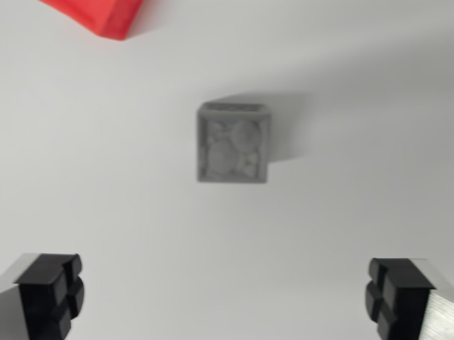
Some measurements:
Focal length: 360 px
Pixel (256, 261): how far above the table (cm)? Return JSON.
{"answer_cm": 0.0}

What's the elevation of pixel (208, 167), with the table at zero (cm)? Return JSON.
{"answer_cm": 5.2}

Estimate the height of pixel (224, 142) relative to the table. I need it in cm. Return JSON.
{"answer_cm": 4.9}

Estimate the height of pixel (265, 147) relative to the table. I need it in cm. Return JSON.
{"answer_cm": 5.2}

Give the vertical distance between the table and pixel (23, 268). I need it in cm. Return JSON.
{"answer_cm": 22.5}

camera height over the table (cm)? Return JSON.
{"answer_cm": 31.0}

